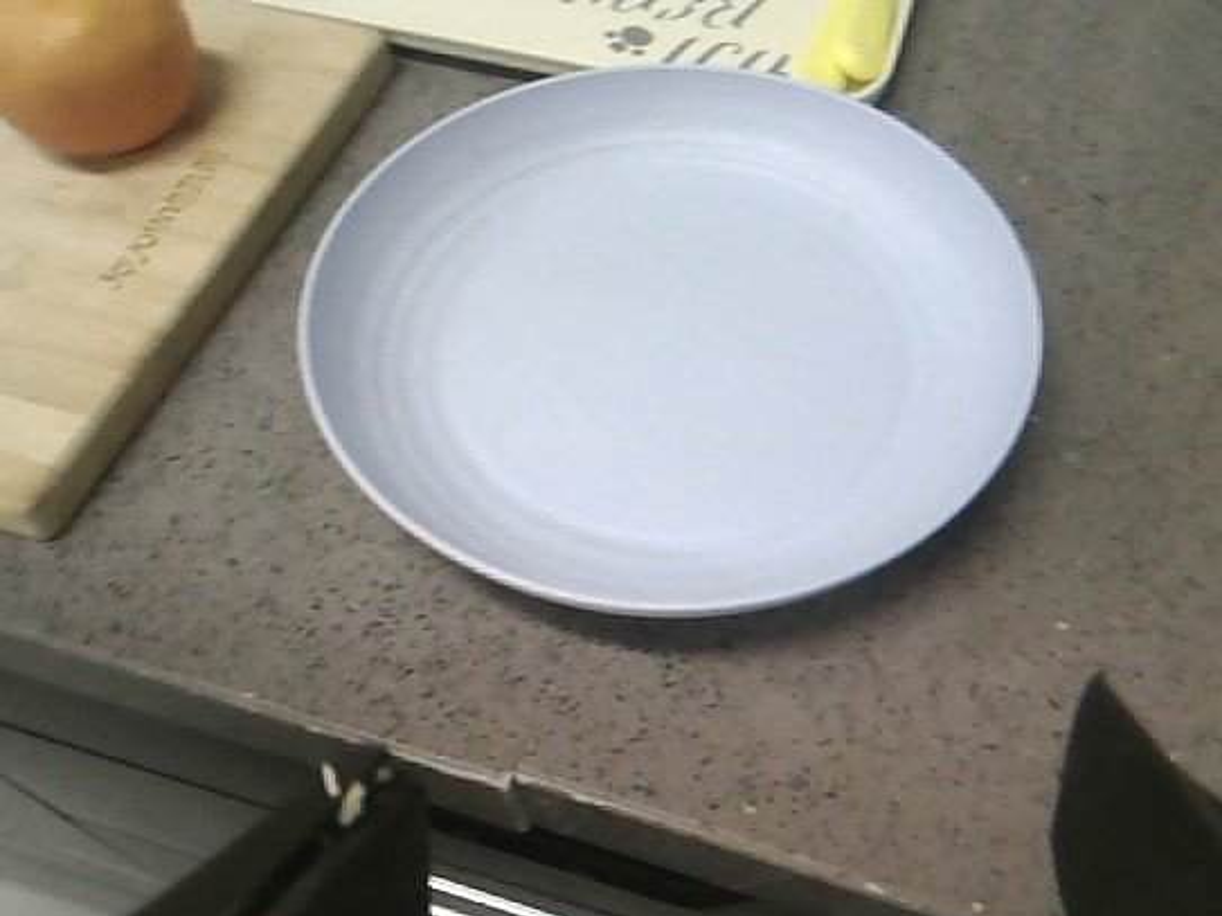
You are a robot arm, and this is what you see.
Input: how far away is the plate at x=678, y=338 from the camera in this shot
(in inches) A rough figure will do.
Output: Close to 15 in.
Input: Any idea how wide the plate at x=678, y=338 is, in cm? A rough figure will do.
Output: I'd say 22 cm.
